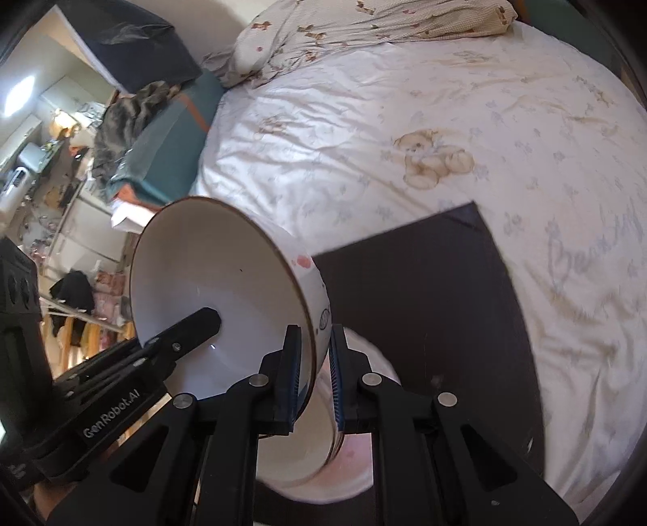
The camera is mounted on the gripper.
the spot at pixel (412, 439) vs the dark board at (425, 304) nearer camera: spot at pixel (412, 439)
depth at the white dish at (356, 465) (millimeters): 192
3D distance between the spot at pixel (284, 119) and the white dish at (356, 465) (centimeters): 68.0
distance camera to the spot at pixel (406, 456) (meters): 0.045
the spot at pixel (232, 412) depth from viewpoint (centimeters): 6.2
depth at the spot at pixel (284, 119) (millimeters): 539
